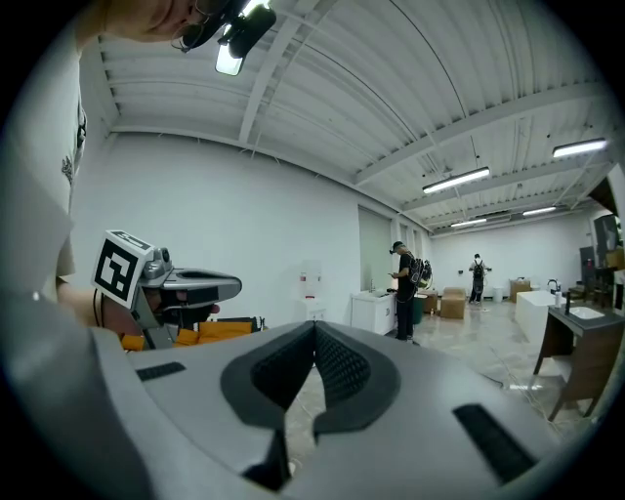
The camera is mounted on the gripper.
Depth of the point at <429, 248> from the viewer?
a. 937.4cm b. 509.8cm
b
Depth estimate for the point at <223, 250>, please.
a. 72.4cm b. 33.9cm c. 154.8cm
c
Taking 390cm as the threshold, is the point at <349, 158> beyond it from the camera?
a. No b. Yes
a
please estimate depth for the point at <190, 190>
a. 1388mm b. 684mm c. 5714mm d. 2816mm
a
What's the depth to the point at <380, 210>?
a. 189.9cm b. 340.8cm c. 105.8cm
b
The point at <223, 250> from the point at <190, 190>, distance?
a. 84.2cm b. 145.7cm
a
